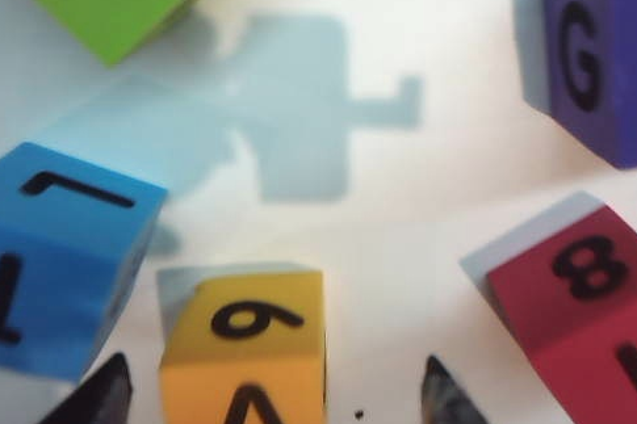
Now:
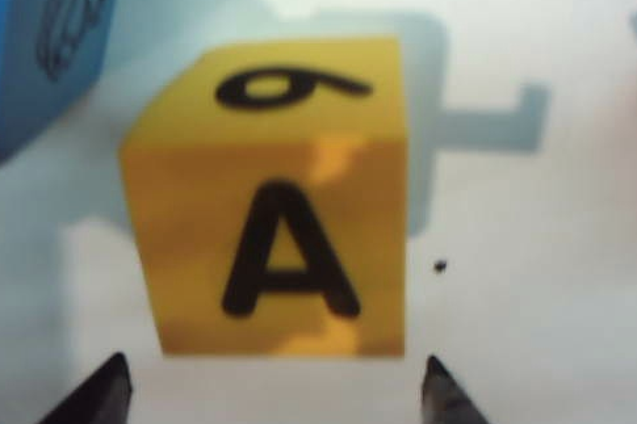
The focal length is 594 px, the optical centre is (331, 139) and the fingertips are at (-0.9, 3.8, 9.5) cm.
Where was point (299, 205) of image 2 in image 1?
[261, 397]
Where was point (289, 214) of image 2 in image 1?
[255, 401]
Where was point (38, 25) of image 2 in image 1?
[111, 299]
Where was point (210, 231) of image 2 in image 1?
[208, 415]
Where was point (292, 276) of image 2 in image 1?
out of view
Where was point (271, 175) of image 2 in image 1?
[244, 380]
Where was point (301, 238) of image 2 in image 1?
[262, 414]
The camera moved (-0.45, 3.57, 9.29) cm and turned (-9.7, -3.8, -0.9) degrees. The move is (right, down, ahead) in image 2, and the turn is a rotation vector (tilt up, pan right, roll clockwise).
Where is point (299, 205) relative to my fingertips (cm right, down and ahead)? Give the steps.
Same point in image 1: (261, 397)
Lens distortion: small
With the camera's turn undone = (261, 397) rotated by (9.7, 3.8, 0.9) degrees = (301, 283)
Disparity in y = 283 - 205 = 78 px
Pixels from centre = 283 - 139 = 144 px
Depth = (focal length * move down - pixels from centre * move ahead) / disparity = (594 * 3.57 - 144 * 9.29) / 78 = (2120.58 - 1337.76) / 78 = 782.82 / 78 = 10.0 cm
Right of the camera = (x - centre x) * depth / focal length = (299 - 331) * 10.0 / 594 = -0.5 cm
Down from the camera = (y - centre y) * depth / focal length = (205 - 139) * 10.0 / 594 = 1.1 cm
From the fingertips = (right, down, depth) - fingertips = (-0.5, 1.1, 10.0) - (-0.9, 3.8, 9.5) = (0.4, -2.7, 0.5) cm
Between the fingers? no
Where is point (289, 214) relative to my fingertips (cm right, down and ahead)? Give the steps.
Same point in image 1: (255, 401)
Lens distortion: small
With the camera's turn undone = (255, 401) rotated by (9.7, 3.8, 0.9) degrees = (295, 286)
Disparity in y = 286 - 214 = 72 px
Pixels from centre = 286 - 139 = 147 px
Depth = (focal length * move down - pixels from centre * move ahead) / disparity = (594 * 3.57 - 147 * 9.29) / 72 = (2120.58 - 1365.63) / 72 = 754.95 / 72 = 10.5 cm
Right of the camera = (x - centre x) * depth / focal length = (289 - 331) * 10.5 / 594 = -0.7 cm
Down from the camera = (y - centre y) * depth / focal length = (214 - 139) * 10.5 / 594 = 1.3 cm
From the fingertips = (right, down, depth) - fingertips = (-0.7, 1.3, 10.5) - (-0.9, 3.8, 9.5) = (0.2, -2.5, 1.0) cm
Between the fingers? no
